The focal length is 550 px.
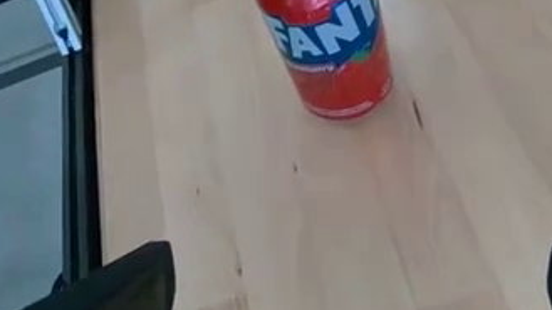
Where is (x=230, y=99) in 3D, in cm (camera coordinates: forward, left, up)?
(41.4, 3.3, 4.1)

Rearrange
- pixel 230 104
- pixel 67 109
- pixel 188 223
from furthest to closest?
pixel 67 109
pixel 230 104
pixel 188 223

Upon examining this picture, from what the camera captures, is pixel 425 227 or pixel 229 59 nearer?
pixel 425 227

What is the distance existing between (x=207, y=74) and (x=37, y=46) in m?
1.570

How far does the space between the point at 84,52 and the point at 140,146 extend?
0.130 metres

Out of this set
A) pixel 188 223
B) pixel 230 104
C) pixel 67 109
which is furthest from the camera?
pixel 67 109

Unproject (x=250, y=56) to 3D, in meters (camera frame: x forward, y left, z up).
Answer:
(0.430, 0.019, 0.076)

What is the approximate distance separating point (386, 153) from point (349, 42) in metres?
0.081

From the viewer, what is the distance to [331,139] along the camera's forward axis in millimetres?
366

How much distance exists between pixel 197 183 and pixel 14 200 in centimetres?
129.7

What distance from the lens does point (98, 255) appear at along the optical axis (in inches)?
15.21

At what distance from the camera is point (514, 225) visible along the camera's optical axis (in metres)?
0.297

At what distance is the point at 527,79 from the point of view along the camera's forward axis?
1.117ft

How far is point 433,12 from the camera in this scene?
0.393m

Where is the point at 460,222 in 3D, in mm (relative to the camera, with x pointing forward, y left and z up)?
(309, -107, -39)

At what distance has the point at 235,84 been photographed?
1.377 feet

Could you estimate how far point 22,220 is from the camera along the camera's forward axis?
146.3cm

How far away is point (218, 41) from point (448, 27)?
18.1 centimetres

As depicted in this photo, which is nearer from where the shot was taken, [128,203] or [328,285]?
[328,285]

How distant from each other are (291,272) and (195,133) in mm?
136

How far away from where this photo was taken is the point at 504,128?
0.329m

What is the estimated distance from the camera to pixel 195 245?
36.0cm

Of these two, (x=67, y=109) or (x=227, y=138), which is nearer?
(x=227, y=138)
